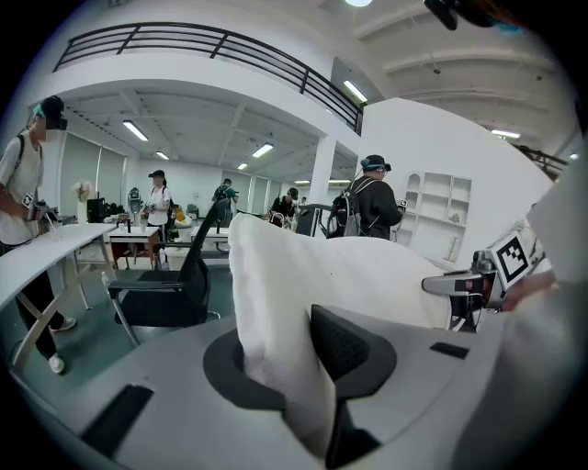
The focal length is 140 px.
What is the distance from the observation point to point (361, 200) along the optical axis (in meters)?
0.987

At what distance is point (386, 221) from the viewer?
0.961 m

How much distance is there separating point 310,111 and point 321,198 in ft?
4.765

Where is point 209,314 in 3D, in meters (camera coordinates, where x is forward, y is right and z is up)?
(0.978, -0.733, -0.662)

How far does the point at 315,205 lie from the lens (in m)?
1.750

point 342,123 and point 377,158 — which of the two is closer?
point 377,158

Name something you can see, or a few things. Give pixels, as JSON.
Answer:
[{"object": "cushion", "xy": [303, 276]}]

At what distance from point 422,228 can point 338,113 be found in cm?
264.6

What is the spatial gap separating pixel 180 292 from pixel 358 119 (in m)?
4.046

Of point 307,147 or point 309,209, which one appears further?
point 307,147

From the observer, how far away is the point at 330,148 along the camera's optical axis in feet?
7.068

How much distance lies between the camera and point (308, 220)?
1.827 m

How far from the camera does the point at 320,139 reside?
2204 millimetres

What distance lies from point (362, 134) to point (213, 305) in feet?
12.581

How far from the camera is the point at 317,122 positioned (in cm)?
185.9

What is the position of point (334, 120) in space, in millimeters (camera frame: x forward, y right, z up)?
(2003, 686, 2072)

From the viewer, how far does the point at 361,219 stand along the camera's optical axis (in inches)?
39.73
